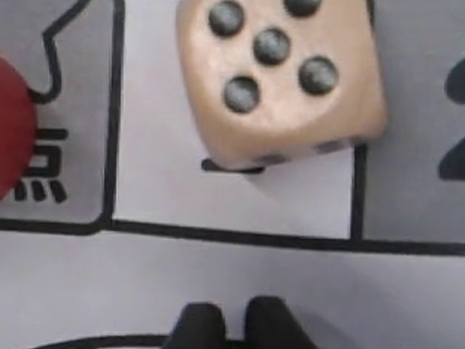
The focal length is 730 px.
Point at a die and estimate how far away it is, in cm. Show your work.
Position in the image: (273, 27)
Endpoints: (182, 74), (371, 34)
Apparent size = sqrt((371 - 182)^2 + (74 - 34)^2) = 193 px
Physical size: about 2.8 cm
Depth = focal length * physical size / apparent size = 730 * 2.8 / 193 = 10.6 cm
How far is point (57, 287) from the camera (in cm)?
14.5
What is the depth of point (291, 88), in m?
0.107
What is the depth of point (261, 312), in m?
0.111
